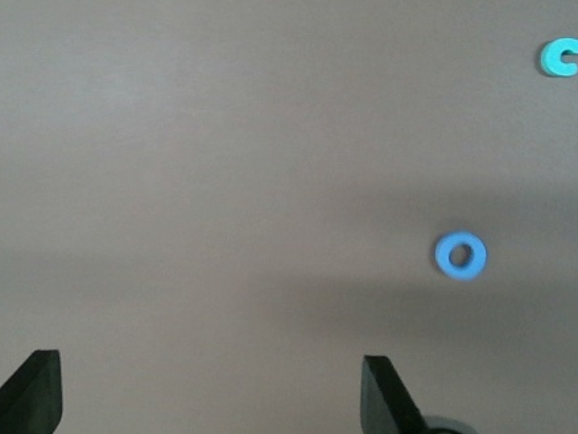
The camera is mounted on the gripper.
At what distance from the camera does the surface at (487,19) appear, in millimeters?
332

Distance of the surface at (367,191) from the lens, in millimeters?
350

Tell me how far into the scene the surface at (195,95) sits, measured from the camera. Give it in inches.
13.4

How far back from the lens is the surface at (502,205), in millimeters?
351

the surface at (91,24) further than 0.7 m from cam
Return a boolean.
false

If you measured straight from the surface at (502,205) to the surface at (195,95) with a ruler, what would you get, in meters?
0.217

